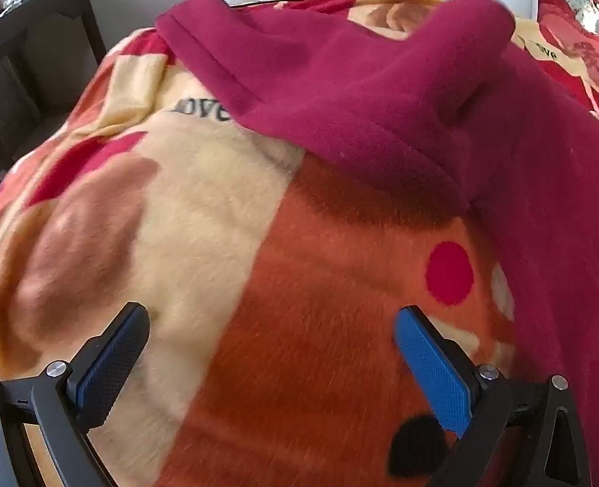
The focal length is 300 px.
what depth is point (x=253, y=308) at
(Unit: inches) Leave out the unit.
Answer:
4.1
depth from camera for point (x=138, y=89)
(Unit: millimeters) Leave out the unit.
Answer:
178
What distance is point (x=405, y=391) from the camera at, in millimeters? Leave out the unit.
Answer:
94
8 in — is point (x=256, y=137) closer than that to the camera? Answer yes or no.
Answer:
Yes
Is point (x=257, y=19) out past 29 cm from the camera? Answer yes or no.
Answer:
No
